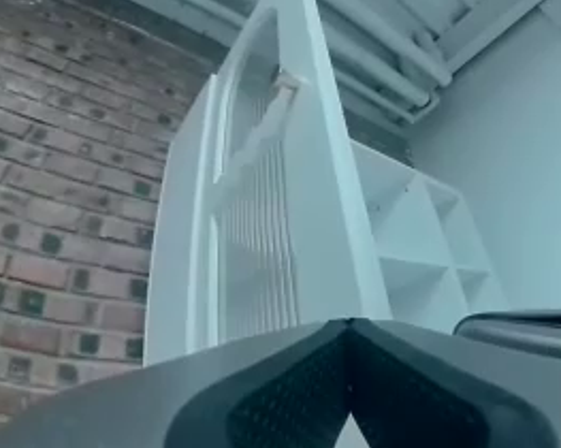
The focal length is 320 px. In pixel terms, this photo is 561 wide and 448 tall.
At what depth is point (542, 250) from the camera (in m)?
1.05

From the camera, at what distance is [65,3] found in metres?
0.82

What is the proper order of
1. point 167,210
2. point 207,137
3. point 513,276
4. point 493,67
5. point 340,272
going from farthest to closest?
1. point 493,67
2. point 513,276
3. point 167,210
4. point 207,137
5. point 340,272

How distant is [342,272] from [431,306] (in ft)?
2.62

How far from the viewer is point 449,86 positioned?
154.6 cm

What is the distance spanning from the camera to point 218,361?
9.1 centimetres

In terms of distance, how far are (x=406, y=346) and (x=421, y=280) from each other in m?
0.88

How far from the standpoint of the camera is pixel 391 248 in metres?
0.99

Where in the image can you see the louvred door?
[271,195]

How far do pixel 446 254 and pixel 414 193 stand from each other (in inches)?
9.08

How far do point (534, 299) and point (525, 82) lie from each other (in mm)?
1018

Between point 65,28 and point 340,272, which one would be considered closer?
point 340,272

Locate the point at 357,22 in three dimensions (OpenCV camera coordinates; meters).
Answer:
(0.280, -0.781, 1.067)

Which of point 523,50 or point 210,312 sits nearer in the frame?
point 210,312

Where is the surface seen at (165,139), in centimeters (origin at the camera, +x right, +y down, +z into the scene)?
(-32.4, -22.4, 87.0)

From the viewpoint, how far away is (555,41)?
1.01m

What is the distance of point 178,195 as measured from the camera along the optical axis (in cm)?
58.5

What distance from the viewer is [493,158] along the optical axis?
1285 mm
